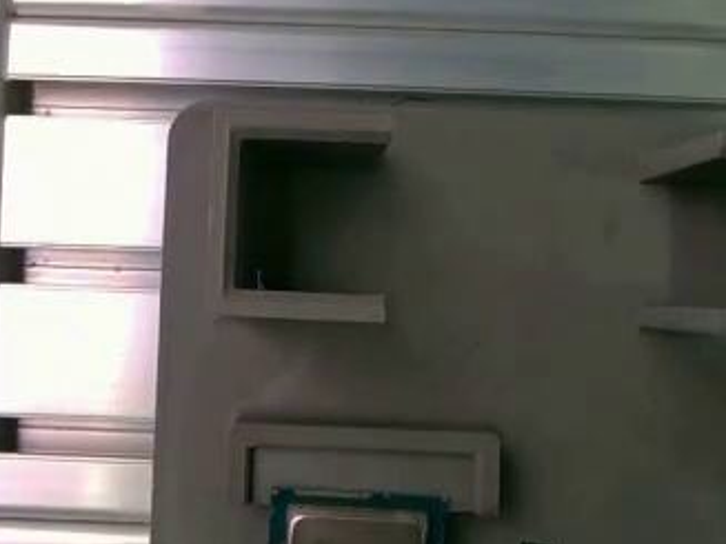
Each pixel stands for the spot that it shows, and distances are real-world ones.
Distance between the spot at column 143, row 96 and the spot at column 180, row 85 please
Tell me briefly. Around 1.0cm.
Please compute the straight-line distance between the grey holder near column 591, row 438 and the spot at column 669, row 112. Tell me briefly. approx 8.0cm
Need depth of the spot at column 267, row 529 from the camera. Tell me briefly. 19.8cm from the camera.
